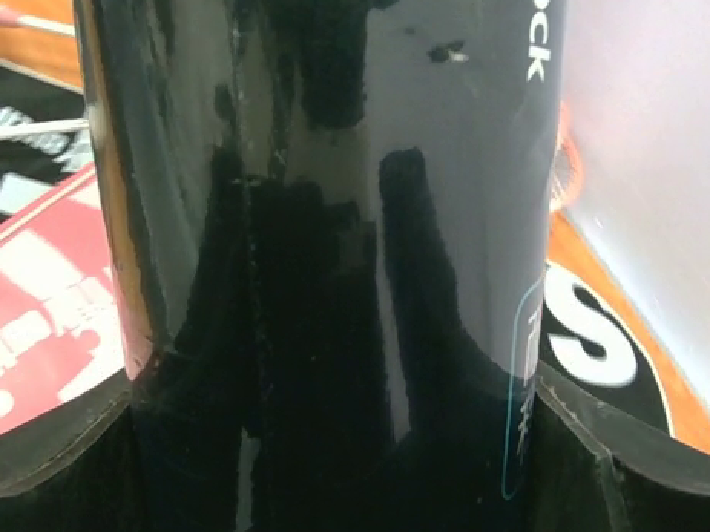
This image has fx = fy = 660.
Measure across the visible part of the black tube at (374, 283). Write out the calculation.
Real size ≈ 5.4 cm
Edge pixels: (118, 283), (539, 283)
Apparent size = 539 - 118 = 421 px
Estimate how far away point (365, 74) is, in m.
0.07
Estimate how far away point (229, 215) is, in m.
0.07
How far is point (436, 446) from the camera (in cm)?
8.5
